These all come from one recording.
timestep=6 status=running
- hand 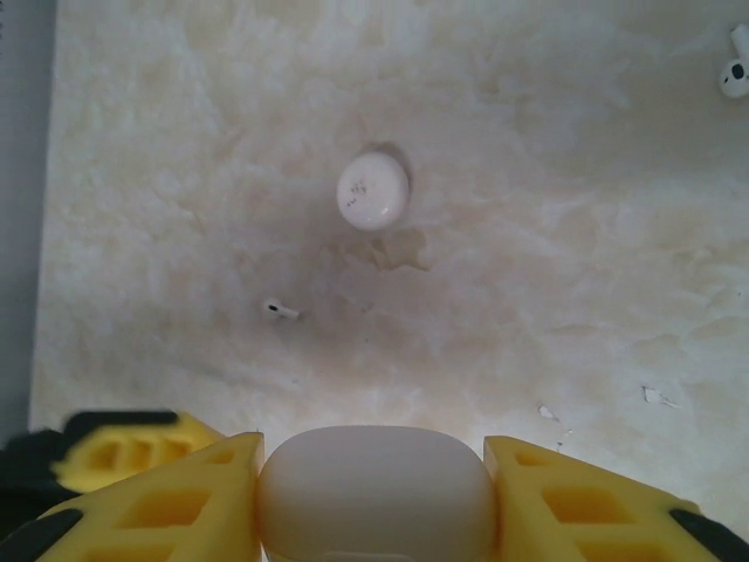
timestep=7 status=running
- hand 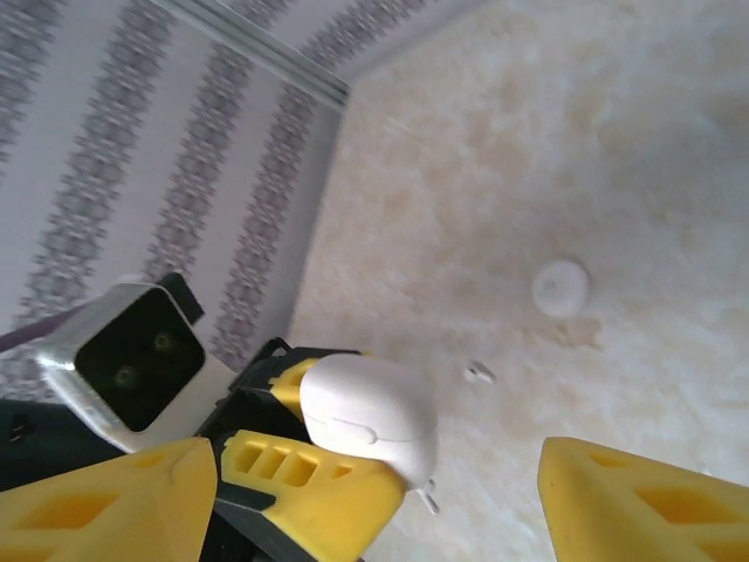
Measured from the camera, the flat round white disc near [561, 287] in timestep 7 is 39 cm away.
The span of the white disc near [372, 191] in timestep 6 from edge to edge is 5 cm.
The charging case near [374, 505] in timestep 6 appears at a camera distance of 8 cm.
